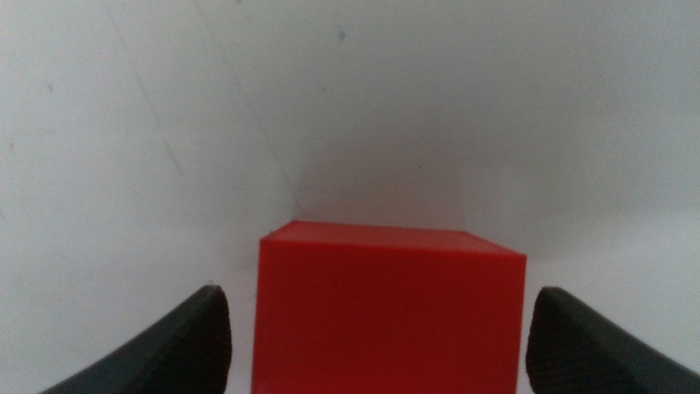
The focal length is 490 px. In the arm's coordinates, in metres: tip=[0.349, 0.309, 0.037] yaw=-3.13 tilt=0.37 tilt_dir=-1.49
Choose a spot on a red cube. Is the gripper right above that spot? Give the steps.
Red cube: at (389, 312)
Going straight down, the gripper lands at: (377, 327)
Error right in the image ≈ 0.001 m
Error up in the image ≈ 0.008 m
Image right, in the arm's axes = (cos(yaw), sin(yaw)) = (cos(-3.13), sin(-3.13)) = (-1.000, -0.012)
Image up, in the arm's axes = (-sin(yaw), cos(yaw)) = (0.012, -1.000)
Move = error right · image right + error up · image up = 0.001 · (-1.000, -0.012) + 0.008 · (0.012, -1.000) = (-0.001, -0.008) m
Goal = tip + move = (0.349, 0.309) + (-0.001, -0.008) = (0.348, 0.301) m
Length of the move = √((-0.001)² + (-0.008)²) = 0.008 m
Lined up (within 0.02 m)? 0.008 < 0.02, so yes
